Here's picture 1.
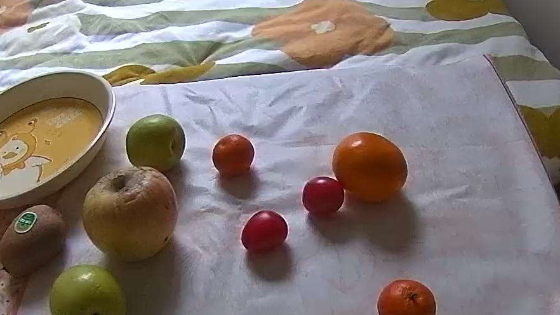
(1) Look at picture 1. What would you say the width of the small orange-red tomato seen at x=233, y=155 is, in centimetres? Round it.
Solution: 4 cm.
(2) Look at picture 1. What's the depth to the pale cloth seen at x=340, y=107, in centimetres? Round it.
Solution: 47 cm.
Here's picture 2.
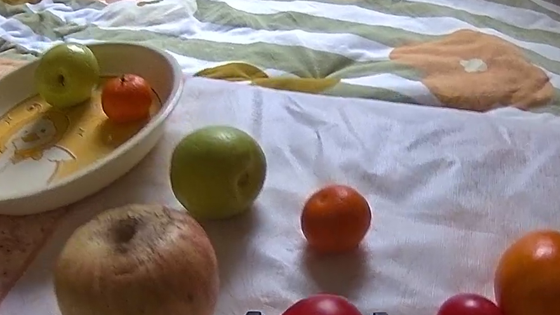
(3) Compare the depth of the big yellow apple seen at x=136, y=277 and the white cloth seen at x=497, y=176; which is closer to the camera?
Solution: The big yellow apple.
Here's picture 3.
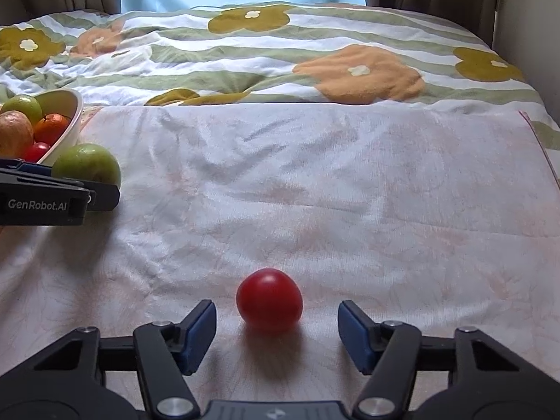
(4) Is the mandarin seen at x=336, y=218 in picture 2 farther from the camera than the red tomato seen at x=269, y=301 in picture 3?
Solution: Yes.
